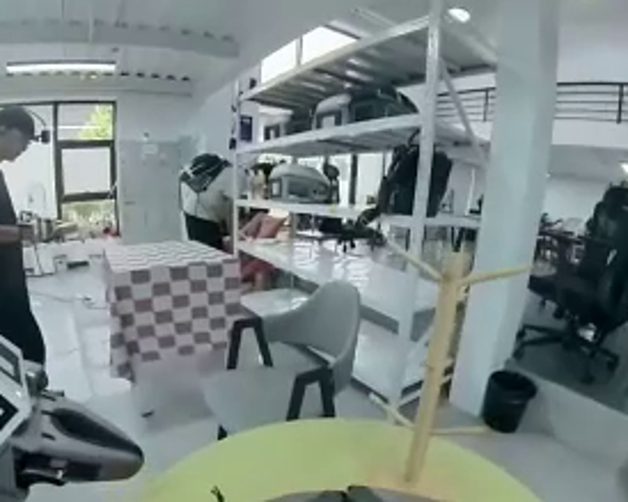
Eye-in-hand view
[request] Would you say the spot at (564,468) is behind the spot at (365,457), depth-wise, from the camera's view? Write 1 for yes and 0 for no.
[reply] 1
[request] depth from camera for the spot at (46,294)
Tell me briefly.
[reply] I'd say 143.6 in.
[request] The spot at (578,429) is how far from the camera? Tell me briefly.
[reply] I'd estimate 50.5 in.
